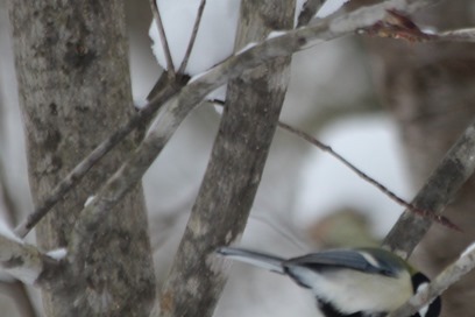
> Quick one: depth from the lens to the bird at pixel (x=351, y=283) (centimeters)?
100.6 centimeters.
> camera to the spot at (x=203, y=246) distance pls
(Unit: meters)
0.885 meters.
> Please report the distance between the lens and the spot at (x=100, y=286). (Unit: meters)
0.940 meters.
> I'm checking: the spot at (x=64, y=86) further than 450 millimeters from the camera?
Yep.
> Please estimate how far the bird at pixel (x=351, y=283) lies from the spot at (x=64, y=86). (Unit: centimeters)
23.4 centimeters.
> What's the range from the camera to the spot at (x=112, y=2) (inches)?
37.2 inches.
